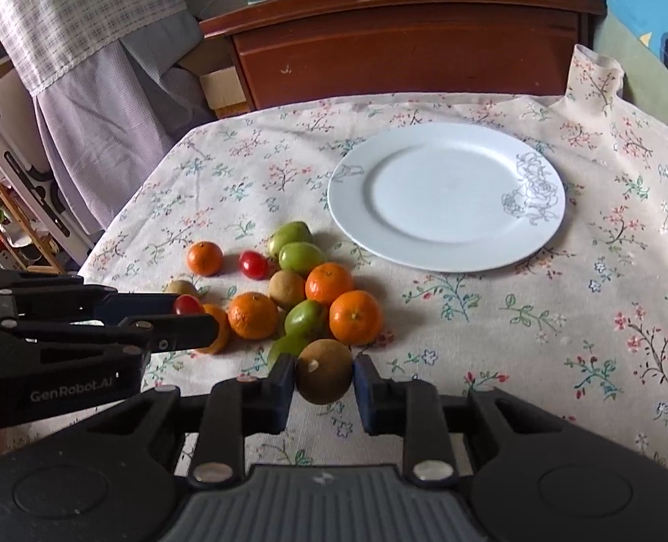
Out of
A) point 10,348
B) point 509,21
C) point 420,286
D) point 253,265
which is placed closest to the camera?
point 10,348

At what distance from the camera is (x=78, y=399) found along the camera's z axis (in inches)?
3.84

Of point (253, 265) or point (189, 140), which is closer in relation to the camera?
point (253, 265)

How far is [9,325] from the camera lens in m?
0.105

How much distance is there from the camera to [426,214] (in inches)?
11.52

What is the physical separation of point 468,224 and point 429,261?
56 mm

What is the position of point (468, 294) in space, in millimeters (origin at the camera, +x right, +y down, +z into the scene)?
(88, 15, 235)

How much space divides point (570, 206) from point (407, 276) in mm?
161

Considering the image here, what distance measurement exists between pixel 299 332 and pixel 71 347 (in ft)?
0.455

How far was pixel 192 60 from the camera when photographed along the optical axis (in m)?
0.603

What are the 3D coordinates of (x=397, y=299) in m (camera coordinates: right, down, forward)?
(0.042, 0.019, 0.247)

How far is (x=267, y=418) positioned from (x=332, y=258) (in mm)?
197

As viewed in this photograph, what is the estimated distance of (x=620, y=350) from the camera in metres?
0.181

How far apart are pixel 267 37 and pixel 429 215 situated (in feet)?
1.016

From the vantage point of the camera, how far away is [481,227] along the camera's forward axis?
0.889ft

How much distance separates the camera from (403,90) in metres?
0.426

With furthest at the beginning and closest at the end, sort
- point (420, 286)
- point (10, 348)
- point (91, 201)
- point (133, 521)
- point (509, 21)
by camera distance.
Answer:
point (91, 201) → point (509, 21) → point (420, 286) → point (10, 348) → point (133, 521)

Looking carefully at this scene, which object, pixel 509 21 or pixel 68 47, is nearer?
pixel 509 21

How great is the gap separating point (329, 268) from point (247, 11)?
1.123 ft

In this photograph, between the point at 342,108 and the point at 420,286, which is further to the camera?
the point at 342,108

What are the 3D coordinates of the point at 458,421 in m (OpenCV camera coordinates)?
(0.033, 0.039, 0.089)

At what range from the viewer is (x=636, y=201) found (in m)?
0.259

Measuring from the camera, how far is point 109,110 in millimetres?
546
